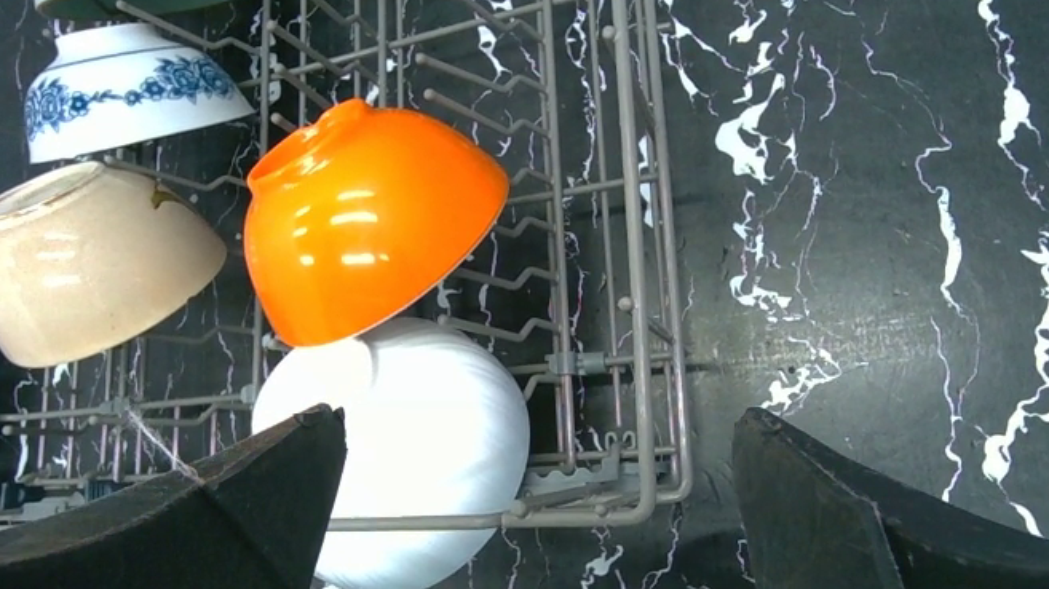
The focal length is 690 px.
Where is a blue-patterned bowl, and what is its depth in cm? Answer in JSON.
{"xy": [128, 90], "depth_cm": 34.3}
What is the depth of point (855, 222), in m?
0.34
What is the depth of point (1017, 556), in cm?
6.8
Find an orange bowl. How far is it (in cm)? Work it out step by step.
Position in the image: (377, 190)
Endpoints: (258, 291), (459, 135)
Apparent span = sqrt((459 - 258)^2 + (291 - 135)^2) = 254 px
Actual span: about 10.0 cm
Distance = focal length * actual span / apparent span = 690 * 10.0 / 254 = 27.2 cm
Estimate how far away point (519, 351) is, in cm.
38.7
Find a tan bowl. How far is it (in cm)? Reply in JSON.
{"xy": [96, 252], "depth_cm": 31.4}
